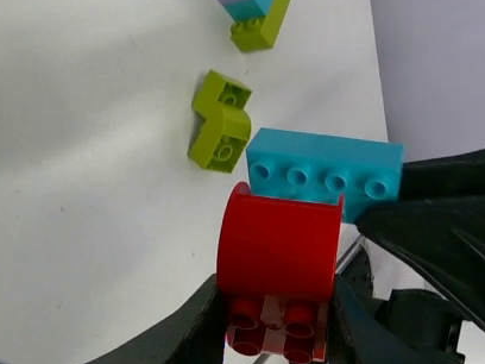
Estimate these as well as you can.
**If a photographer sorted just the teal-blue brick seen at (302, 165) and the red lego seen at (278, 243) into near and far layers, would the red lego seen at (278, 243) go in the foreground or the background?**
The foreground.

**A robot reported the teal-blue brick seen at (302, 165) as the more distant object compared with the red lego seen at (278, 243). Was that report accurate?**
Yes.

